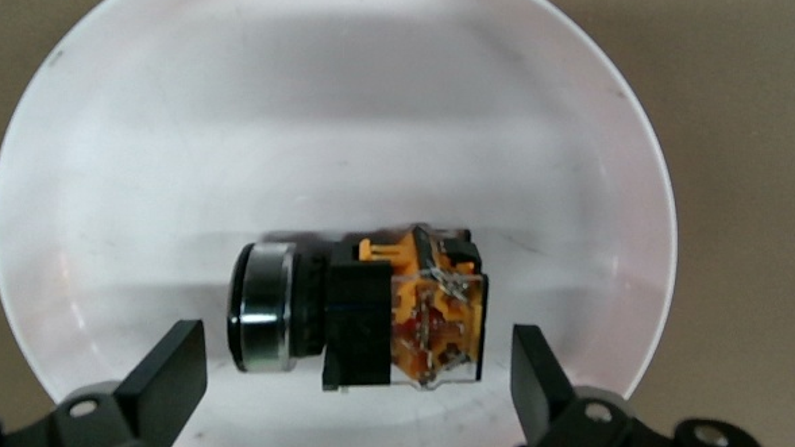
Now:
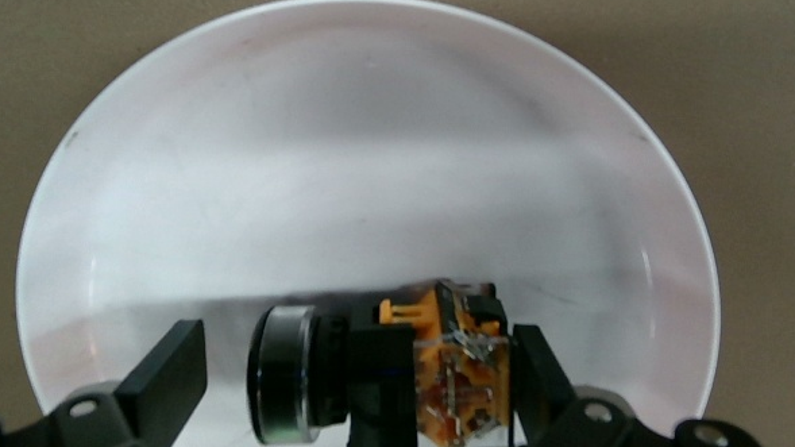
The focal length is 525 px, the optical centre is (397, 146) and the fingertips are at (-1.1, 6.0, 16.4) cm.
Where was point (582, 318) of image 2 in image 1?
[547, 267]
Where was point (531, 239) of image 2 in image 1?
[506, 189]
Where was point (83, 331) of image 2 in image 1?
[56, 258]
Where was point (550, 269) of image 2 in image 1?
[521, 218]
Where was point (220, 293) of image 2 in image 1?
[201, 228]
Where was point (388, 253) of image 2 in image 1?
[367, 195]
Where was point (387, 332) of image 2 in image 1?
[366, 268]
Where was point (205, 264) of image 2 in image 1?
[186, 197]
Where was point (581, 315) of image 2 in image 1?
[546, 264]
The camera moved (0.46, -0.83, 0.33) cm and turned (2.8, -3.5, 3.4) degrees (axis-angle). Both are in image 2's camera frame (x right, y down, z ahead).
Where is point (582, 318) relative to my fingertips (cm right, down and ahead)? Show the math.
Same point in image 1: (547, 267)
Lens distortion: small
With the camera's turn undone = (547, 267) rotated by (-2.8, 3.5, -3.4) degrees = (592, 287)
Shift in y = 287 − 318 = -31 px
Pixels from centre = 287 − 146 = 141 px
Depth = (focal length × move down − pixels from centre × move ahead) / shift = (525 × (-0.83) − 141 × 0.33) / (-31) = (-435.75 − 46.53) / (-31) = -482.28 / (-31) = 15.6 cm
Right of the camera = (x − centre x) × depth / focal length = (582 − 397) × 15.6 / 525 = 5.5 cm
Down from the camera = (y − centre y) × depth / focal length = (318 − 146) × 15.6 / 525 = 5.1 cm
Offset = (right, down, depth) − fingertips = (5.5, 5.1, 15.6) − (-1.1, 6.0, 16.4) = (6.6, -0.9, -0.8) cm
If I closed now, would that point be between the fingertips? no
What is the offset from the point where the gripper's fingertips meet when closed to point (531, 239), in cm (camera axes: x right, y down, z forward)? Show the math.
Same point in image 1: (506, 189)
Lens distortion: small
With the camera's turn undone = (506, 189) rotated by (-2.8, 3.5, -3.4) degrees = (544, 208)
Shift in y = 208 − 239 = -31 px
Pixels from centre = 208 − 146 = 62 px
Depth = (focal length × move down − pixels from centre × move ahead) / shift = (525 × (-0.83) − 62 × 0.33) / (-31) = (-435.75 − 20.46) / (-31) = -456.21 / (-31) = 14.7 cm
Right of the camera = (x − centre x) × depth / focal length = (531 − 397) × 14.7 / 525 = 3.8 cm
Down from the camera = (y − centre y) × depth / focal length = (239 − 146) × 14.7 / 525 = 2.6 cm
Offset = (right, down, depth) − fingertips = (3.8, 2.6, 14.7) − (-1.1, 6.0, 16.4) = (4.9, -3.4, -1.7) cm
If I closed now, would that point be between the fingertips? no
